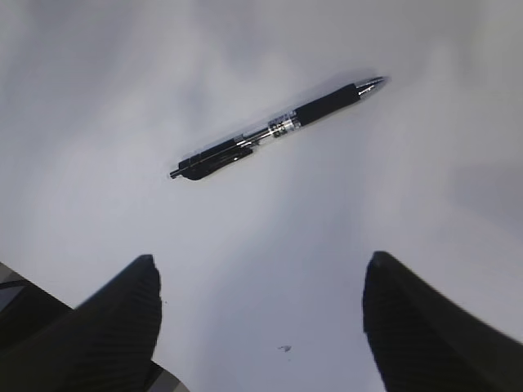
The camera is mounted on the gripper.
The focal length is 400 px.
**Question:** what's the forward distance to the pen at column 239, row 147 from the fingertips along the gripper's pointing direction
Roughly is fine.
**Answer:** 14 cm or so.

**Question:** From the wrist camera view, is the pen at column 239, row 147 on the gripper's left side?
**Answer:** Yep

